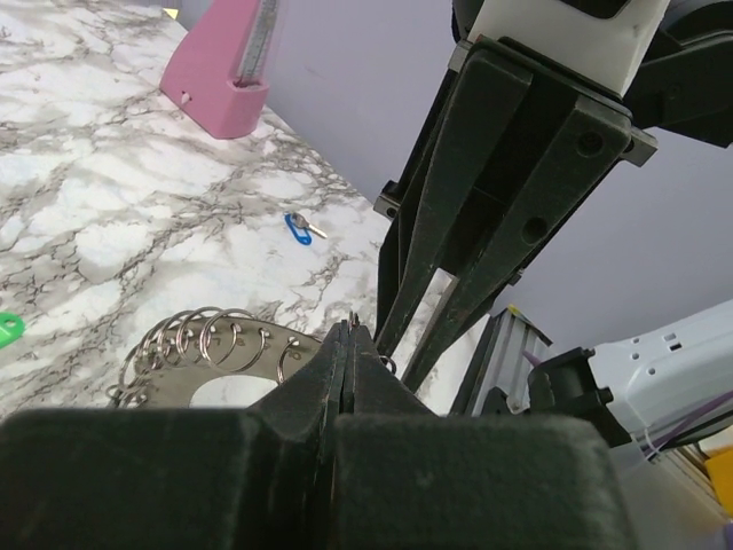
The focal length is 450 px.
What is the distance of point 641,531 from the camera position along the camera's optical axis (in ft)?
1.768

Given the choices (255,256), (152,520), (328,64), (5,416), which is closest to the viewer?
(152,520)

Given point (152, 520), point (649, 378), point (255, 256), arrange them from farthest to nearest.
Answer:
point (255, 256) > point (649, 378) > point (152, 520)

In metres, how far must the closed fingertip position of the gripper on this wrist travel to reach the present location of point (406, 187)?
0.080

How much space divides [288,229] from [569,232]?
401mm

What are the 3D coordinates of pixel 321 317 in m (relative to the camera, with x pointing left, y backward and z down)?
(0.050, -0.461, 0.039)

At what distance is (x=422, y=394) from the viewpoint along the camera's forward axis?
1.567 ft

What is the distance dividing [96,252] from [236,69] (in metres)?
0.293

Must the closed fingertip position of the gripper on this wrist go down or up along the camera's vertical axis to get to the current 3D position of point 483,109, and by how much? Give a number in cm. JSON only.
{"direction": "up", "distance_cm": 7.5}

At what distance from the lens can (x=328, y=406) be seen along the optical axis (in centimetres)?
8.2

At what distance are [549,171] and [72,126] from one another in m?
0.462

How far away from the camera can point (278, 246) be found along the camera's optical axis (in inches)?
19.57

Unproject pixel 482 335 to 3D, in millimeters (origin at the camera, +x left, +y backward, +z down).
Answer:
(-160, -633, 77)

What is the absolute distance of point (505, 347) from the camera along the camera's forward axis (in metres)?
0.645

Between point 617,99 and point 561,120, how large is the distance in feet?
0.065

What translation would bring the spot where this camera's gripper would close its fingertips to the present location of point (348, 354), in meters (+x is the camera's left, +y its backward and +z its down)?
(-0.001, 0.034, 0.000)

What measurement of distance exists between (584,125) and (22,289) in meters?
0.353

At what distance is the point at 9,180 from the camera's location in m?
0.353

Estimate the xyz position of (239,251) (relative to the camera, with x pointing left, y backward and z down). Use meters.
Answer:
(0.131, -0.455, -0.029)

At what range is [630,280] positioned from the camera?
632 mm

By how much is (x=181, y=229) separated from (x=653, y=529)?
66.0 centimetres

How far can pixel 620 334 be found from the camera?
2.192 feet

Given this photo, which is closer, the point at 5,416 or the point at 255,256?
the point at 5,416

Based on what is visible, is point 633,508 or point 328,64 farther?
point 328,64

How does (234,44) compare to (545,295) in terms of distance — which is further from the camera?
(545,295)

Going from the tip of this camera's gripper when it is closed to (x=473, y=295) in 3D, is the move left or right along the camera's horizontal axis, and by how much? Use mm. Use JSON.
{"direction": "right", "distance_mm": 44}

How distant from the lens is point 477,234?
17.3 centimetres
